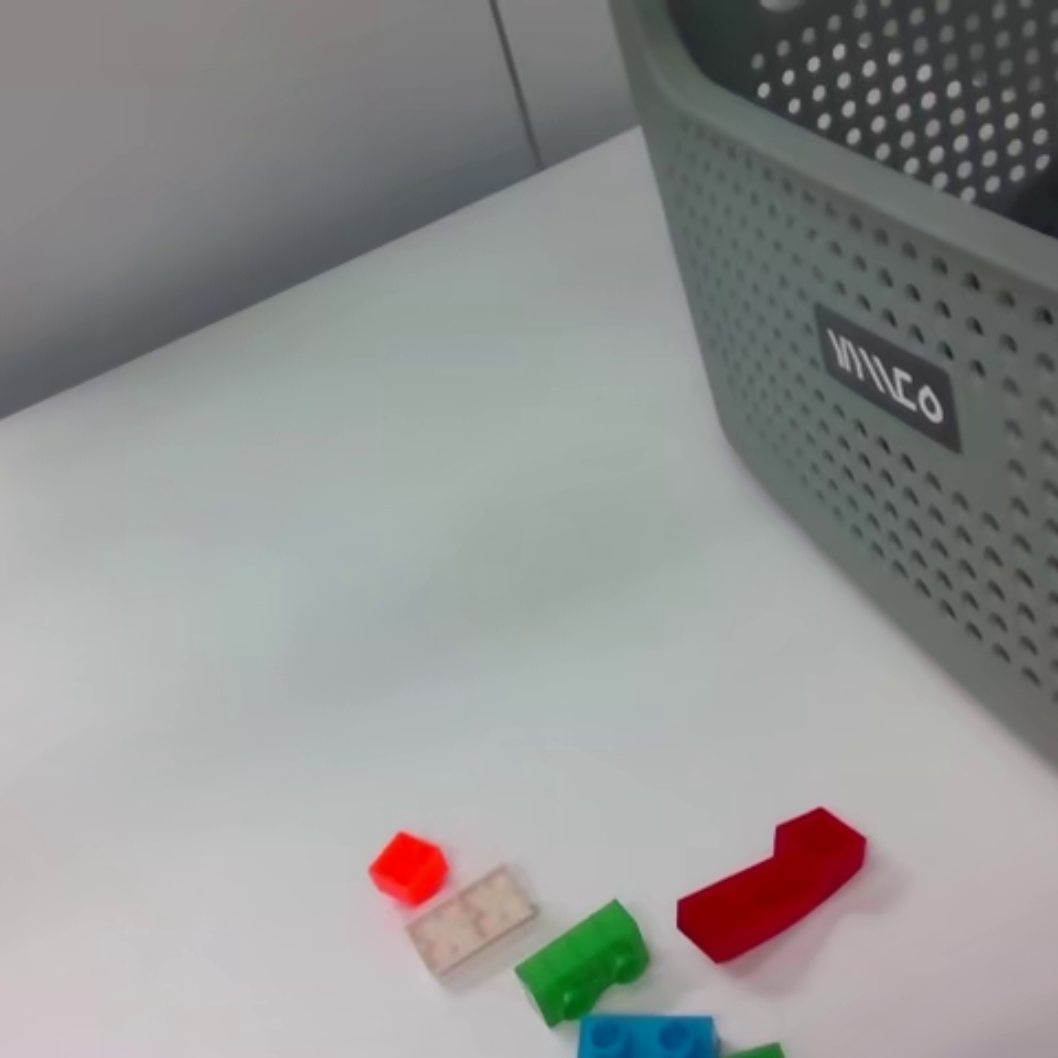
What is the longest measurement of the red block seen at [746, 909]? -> 0.048m
